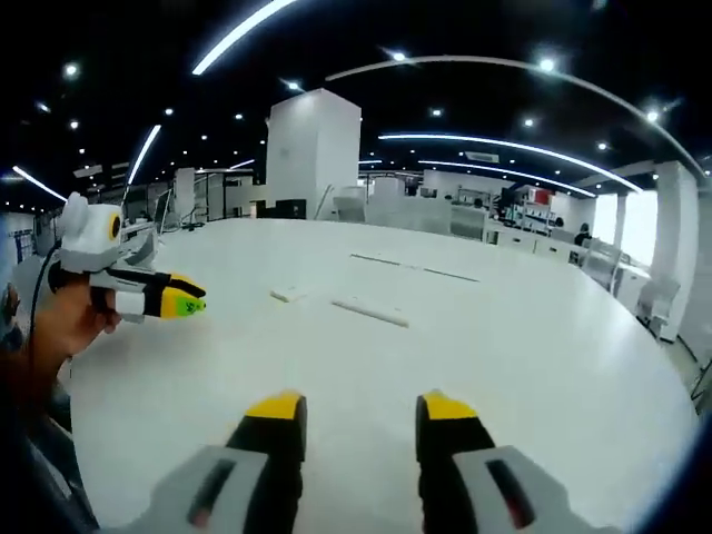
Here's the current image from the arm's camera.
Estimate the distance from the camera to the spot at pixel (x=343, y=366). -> Roughly 19.0 centimeters.
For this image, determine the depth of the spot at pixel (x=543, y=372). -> That's 16.5 centimeters.
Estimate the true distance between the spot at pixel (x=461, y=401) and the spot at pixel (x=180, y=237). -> Around 120.9 centimeters.
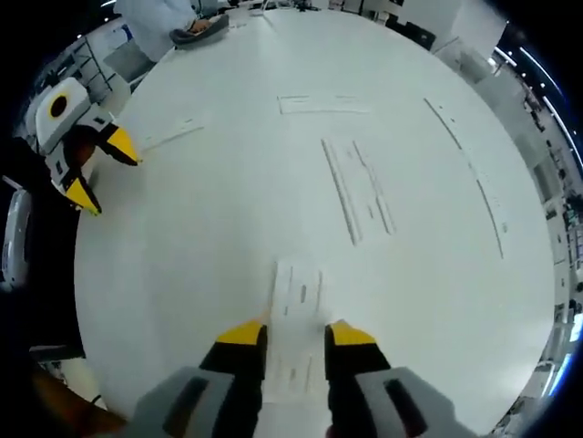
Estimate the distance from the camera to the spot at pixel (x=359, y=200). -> Roughly 15.2 centimeters.
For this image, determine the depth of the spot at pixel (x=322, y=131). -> That's 17.4 centimeters.
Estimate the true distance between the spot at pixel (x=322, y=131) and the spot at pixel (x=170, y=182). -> Around 15.9 centimeters.
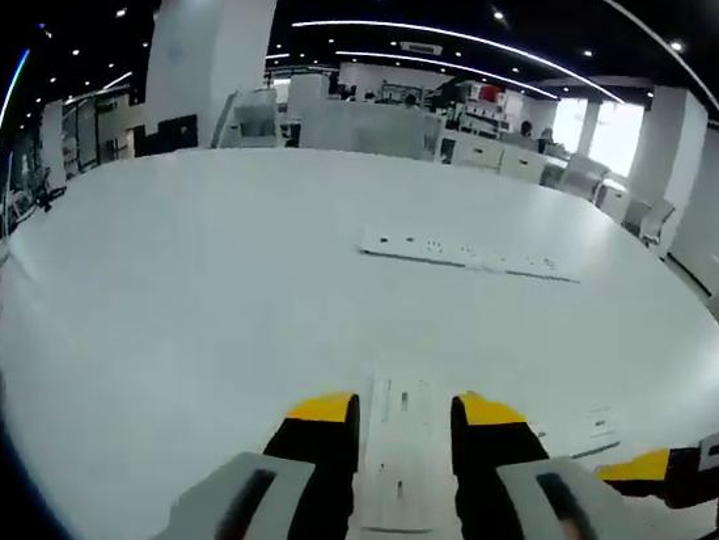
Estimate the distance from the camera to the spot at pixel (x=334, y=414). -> Roughly 8.8 centimeters.
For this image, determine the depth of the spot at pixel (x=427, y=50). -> That's 447.8 centimeters.
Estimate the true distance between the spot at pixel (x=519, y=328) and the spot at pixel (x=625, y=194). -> Around 310.8 centimeters.
